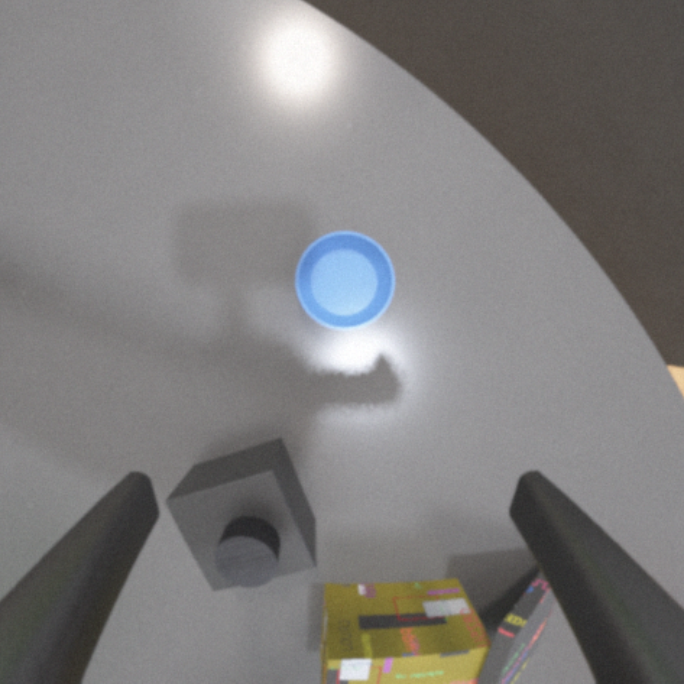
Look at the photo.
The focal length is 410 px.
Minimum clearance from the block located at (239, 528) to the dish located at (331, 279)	2.8 inches
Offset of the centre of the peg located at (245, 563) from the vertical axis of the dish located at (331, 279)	5.5 inches
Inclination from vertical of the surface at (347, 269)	90 deg
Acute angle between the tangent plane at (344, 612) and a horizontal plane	90 deg
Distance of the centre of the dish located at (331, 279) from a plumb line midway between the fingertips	2.6 inches
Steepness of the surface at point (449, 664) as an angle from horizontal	0 deg
